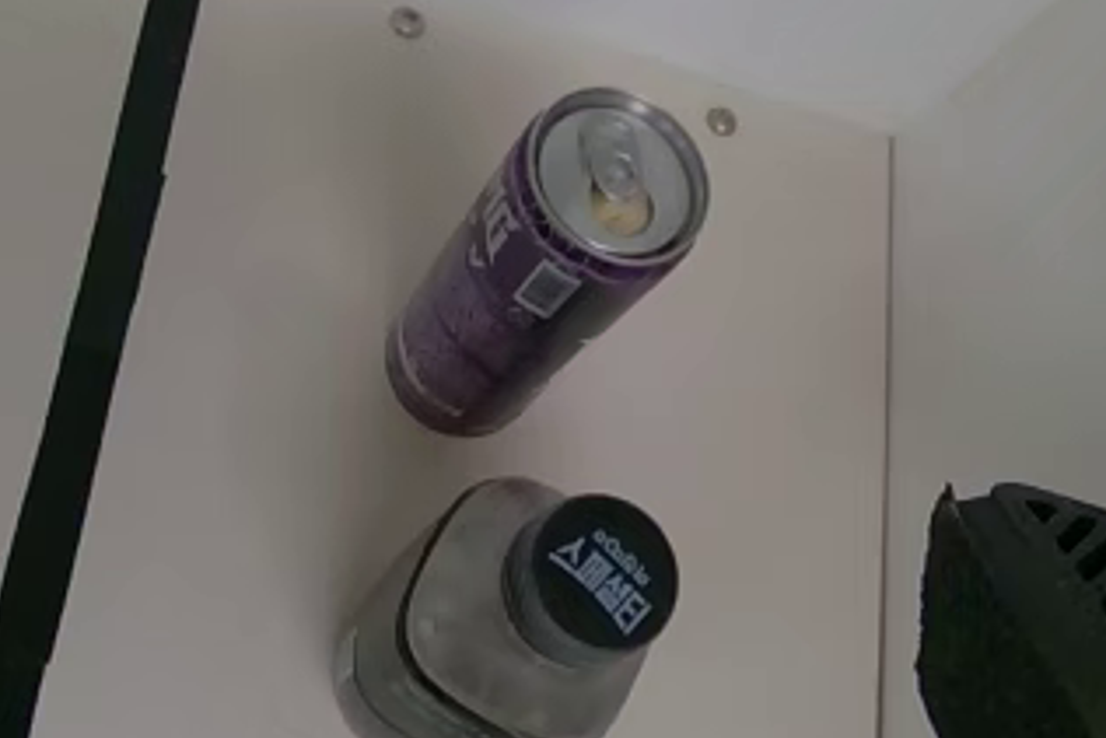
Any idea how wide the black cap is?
3.7 cm.
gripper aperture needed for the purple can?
5.2 cm.
